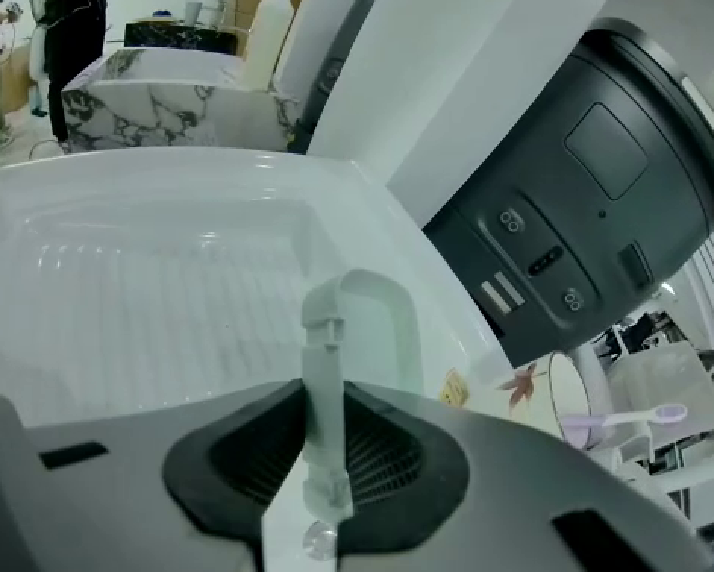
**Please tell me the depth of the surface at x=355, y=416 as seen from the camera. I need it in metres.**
0.093 m

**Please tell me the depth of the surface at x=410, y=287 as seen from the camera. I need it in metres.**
0.237 m

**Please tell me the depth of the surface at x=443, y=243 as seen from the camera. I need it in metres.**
0.557 m

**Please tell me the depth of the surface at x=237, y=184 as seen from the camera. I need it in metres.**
0.201 m

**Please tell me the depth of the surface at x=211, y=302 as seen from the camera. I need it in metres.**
0.176 m

